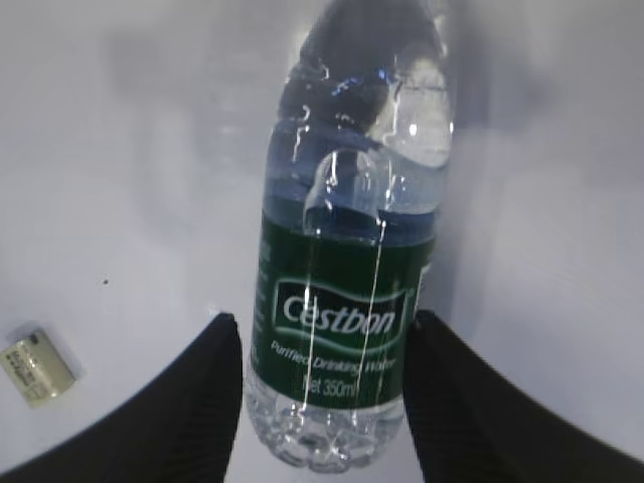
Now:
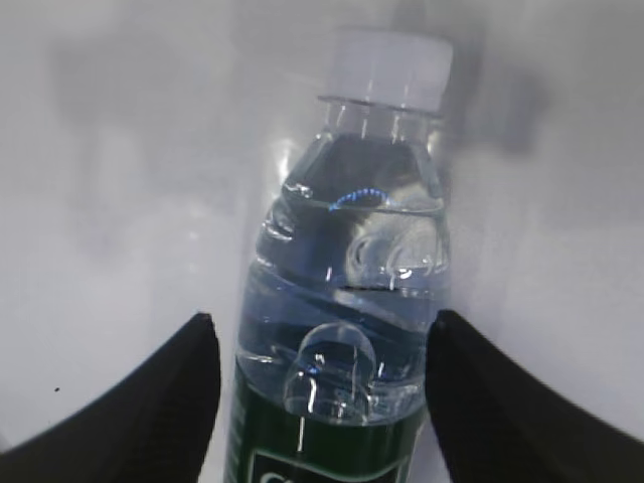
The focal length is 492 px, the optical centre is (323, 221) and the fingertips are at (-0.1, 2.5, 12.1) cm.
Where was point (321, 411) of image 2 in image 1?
[335, 232]
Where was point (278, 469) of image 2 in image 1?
[298, 292]
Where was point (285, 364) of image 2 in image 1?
[303, 190]
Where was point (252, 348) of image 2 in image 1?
[274, 186]
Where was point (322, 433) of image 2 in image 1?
[336, 252]
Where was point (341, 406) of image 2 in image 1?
[353, 227]
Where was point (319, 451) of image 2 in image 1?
[334, 270]
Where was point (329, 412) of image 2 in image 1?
[342, 232]
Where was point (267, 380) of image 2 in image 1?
[288, 212]
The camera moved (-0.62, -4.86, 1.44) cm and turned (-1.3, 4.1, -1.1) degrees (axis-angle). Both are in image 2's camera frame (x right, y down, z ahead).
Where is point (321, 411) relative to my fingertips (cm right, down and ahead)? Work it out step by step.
Same point in image 1: (335, 232)
Lens distortion: small
With the camera's turn undone = (335, 232) rotated by (1.3, -4.1, 1.1) degrees = (300, 221)
Parallax in y = 221 - 411 = -190 px
Pixels from centre = 221 - 221 = 0 px
Depth = (focal length * move down - pixels from centre * move ahead) / parallax = (492 * (-4.86) - 0 * 1.44) / (-190) = (-2391.12 - 0) / (-190) = -2391.12 / (-190) = 12.6 cm
Right of the camera = (x - centre x) * depth / focal length = (321 - 323) * 12.6 / 492 = -0.1 cm
Down from the camera = (y - centre y) * depth / focal length = (411 - 221) * 12.6 / 492 = 4.9 cm
Offset = (right, down, depth) - fingertips = (-0.1, 4.9, 12.6) - (-0.1, 2.5, 12.1) = (0.0, 2.4, 0.5) cm
If I closed now, would that point be between the fingertips? no
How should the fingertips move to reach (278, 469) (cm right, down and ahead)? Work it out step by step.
Same point in image 1: (298, 292)
Lens distortion: small
With the camera's turn undone = (298, 292) rotated by (1.3, -4.1, 1.1) degrees = (261, 280)
Parallax in y = 280 - 469 = -189 px
Pixels from centre = 280 - 221 = 59 px
Depth = (focal length * move down - pixels from centre * move ahead) / parallax = (492 * (-4.86) - 59 * 1.44) / (-189) = (-2391.12 - 84.96) / (-189) = -2476.08 / (-189) = 13.1 cm
Right of the camera = (x - centre x) * depth / focal length = (278 - 323) * 13.1 / 492 = -1.2 cm
Down from the camera = (y - centre y) * depth / focal length = (469 - 221) * 13.1 / 492 = 6.6 cm
Offset = (right, down, depth) - fingertips = (-1.2, 6.6, 13.1) - (-0.1, 2.5, 12.1) = (-1.1, 4.1, 1.0) cm
If I closed now, would that point be between the fingertips? no
